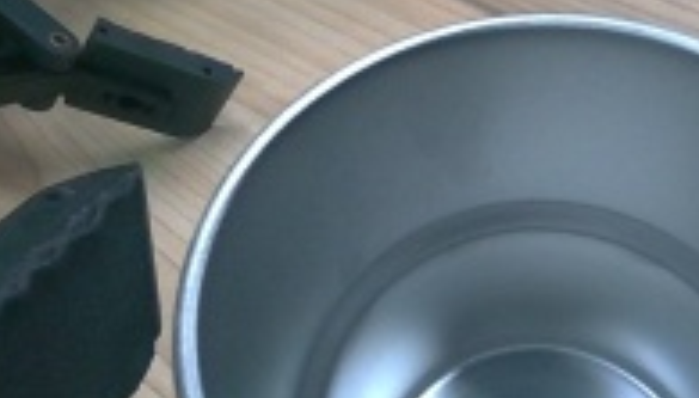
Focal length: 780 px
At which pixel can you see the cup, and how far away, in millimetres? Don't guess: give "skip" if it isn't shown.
(560, 317), 123 mm
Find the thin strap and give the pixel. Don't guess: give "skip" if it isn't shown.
skip
